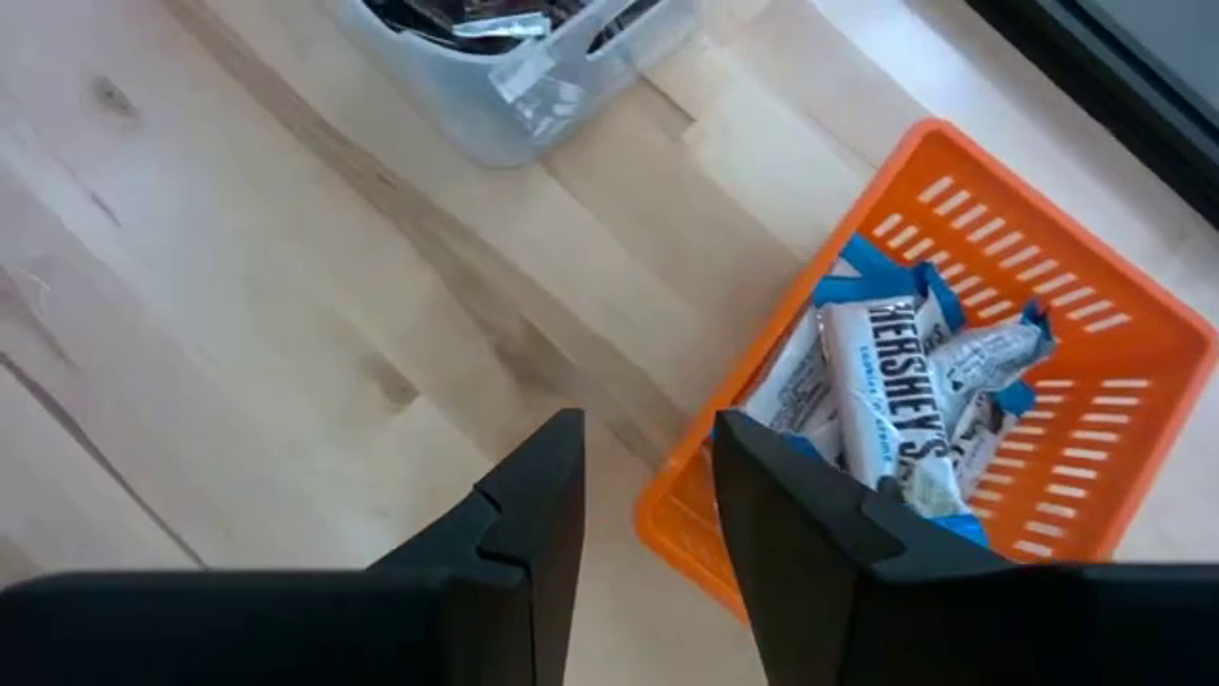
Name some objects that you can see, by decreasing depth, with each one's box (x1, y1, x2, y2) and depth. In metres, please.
- black electronic device: [968, 0, 1219, 227], 0.243 m
- clear plastic container: [339, 0, 701, 166], 0.208 m
- orange plastic basket: [636, 120, 1215, 617], 0.198 m

